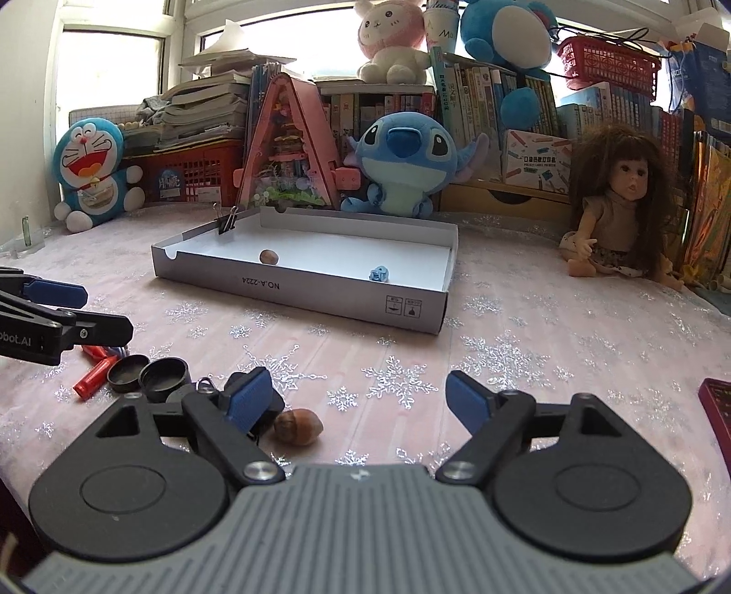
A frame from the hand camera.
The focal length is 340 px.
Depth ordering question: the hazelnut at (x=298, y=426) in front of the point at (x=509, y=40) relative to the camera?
yes

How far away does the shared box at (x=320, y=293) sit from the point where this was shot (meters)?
0.262 m

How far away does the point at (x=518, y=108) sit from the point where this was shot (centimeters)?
46.2 cm

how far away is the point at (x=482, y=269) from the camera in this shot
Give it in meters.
0.373 m

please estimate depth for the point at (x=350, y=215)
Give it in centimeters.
46.3 cm

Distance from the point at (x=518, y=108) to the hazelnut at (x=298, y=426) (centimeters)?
56.1 cm

